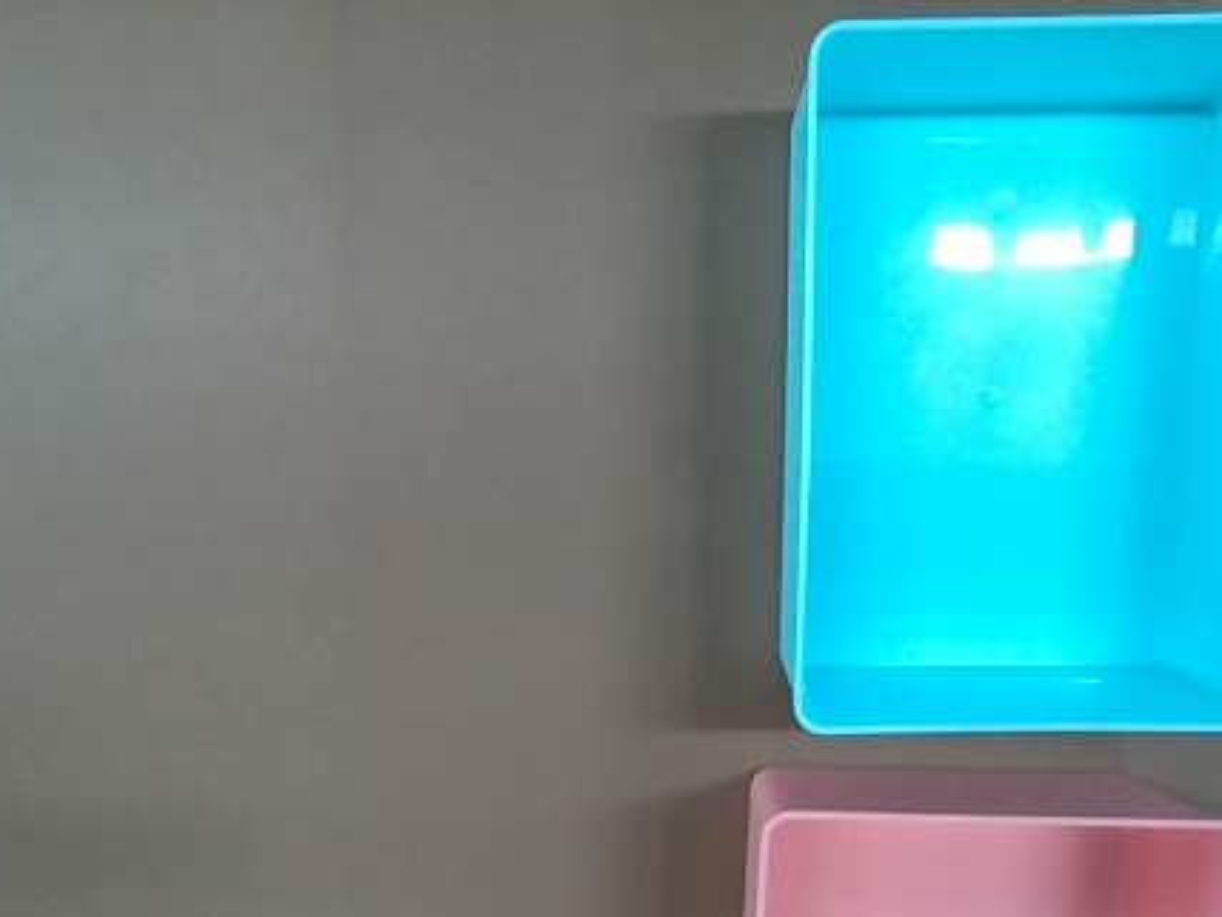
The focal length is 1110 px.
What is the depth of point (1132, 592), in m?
0.617
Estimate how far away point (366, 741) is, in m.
0.642
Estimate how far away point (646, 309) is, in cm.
59.4
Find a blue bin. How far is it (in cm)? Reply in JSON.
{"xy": [1069, 227], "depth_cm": 58.4}
